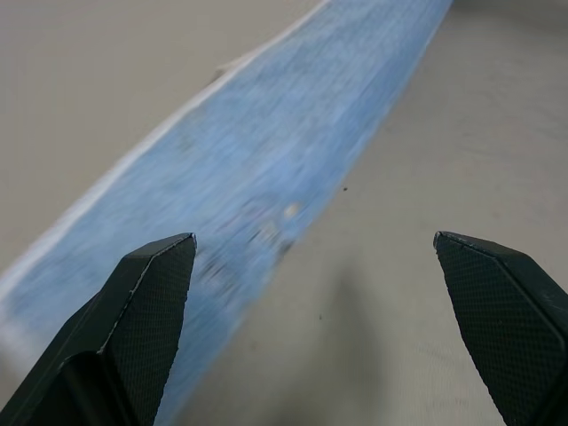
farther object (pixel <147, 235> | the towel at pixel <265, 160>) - the towel at pixel <265, 160>
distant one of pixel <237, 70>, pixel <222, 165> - pixel <237, 70>
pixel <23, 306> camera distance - 10.4 cm
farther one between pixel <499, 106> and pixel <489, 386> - pixel <499, 106>
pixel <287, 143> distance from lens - 15.4 cm
